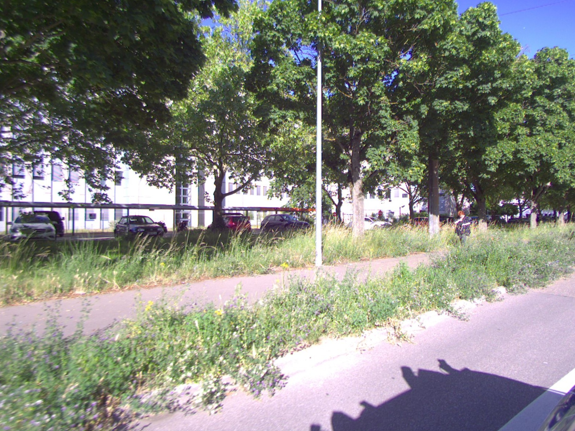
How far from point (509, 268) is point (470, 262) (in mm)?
760

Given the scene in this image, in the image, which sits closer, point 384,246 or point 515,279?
point 515,279

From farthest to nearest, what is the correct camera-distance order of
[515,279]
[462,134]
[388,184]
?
[388,184] > [462,134] > [515,279]

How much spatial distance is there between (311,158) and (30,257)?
11917mm

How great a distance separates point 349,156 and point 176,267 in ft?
24.5

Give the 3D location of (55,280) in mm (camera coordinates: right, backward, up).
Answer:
(-3992, -6264, -1073)

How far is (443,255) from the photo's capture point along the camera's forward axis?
833cm

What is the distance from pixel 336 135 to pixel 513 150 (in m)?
13.4

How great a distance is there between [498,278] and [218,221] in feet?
57.5

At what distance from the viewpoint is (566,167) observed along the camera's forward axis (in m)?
16.6

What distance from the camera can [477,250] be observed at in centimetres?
743

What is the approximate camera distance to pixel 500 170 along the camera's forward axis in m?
18.5

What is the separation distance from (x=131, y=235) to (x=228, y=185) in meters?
44.3

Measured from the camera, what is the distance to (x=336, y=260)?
9728mm

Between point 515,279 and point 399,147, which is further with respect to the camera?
point 399,147

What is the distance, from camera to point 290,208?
1650 inches

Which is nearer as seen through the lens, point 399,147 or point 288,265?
point 288,265

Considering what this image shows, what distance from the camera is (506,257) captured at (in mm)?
7993

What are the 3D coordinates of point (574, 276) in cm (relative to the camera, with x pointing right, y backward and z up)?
(695, -877, -143)

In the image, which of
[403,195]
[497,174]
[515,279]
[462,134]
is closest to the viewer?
[515,279]

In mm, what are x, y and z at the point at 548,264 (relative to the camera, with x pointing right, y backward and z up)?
(6010, -8319, -1084)

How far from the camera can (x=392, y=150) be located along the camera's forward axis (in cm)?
1165

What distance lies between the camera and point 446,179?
21334 mm
